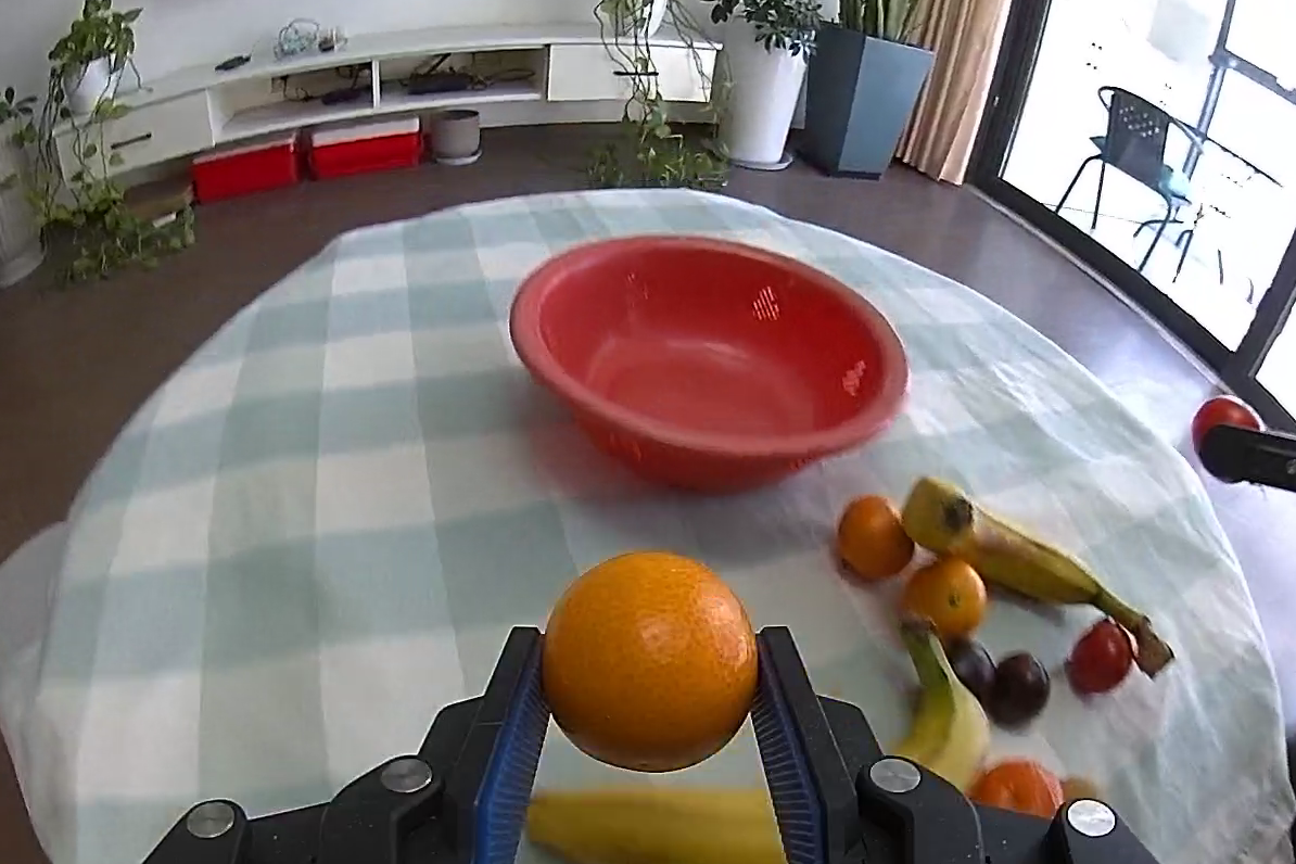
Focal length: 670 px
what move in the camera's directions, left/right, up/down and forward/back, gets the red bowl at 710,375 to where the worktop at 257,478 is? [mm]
left by 230mm, down by 60mm, back by 94mm

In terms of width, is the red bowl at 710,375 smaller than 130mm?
no

